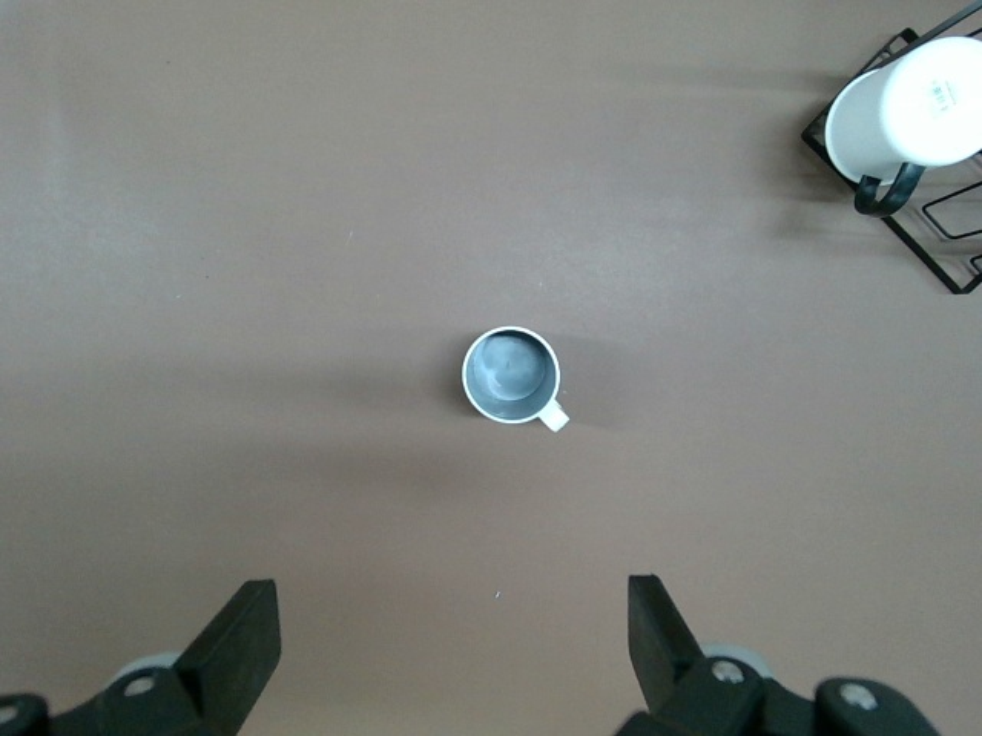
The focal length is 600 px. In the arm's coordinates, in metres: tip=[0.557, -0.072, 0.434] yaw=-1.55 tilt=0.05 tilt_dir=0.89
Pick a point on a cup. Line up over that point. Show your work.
Cup: at (510, 374)
Where the gripper would land: (495, 392)
Offset right in the picture: about 0.015 m
Offset up in the picture: about 0.018 m
Picture right, in the arm's axes = (cos(yaw), sin(yaw)) = (cos(-1.55), sin(-1.55)) = (0.021, -1.000)
Picture up, in the arm's axes = (-sin(yaw), cos(yaw)) = (1.000, 0.021)
Move = offset right * picture right + offset up * picture up = 0.015 * (0.021, -1.000) + 0.018 * (1.000, 0.021) = (0.018, -0.015) m
Target = tip + move = (0.557, -0.072) + (0.018, -0.015) = (0.575, -0.087) m
Length of the move = sqrt(0.018^2 + (-0.015)^2) = 0.023 m
Lined up to begin with (within 0.02 m)? 0.023 >= 0.02, so no
